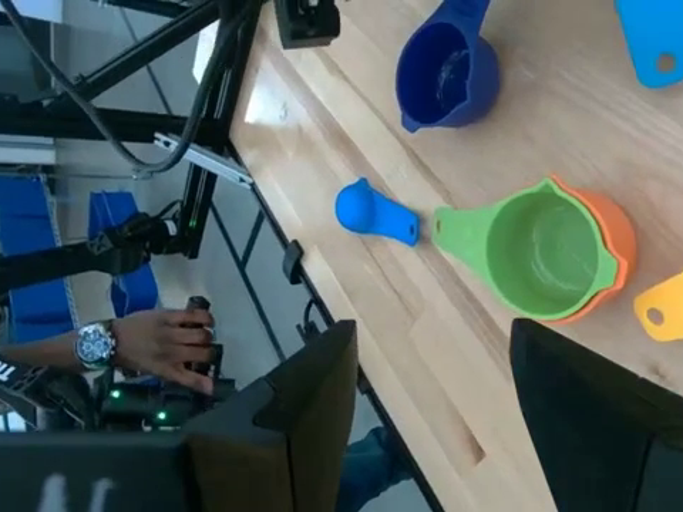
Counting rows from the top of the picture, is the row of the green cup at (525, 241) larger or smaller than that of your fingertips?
smaller
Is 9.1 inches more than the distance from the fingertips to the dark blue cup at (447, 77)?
no
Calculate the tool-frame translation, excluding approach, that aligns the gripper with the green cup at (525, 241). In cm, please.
8.4 centimetres to the right, 4.4 centimetres down
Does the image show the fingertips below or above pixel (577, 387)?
above
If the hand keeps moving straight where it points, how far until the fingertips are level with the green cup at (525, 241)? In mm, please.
approximately 203 millimetres
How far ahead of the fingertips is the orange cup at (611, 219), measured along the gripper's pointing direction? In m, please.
approximately 0.154 metres
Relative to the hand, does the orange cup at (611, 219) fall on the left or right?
right
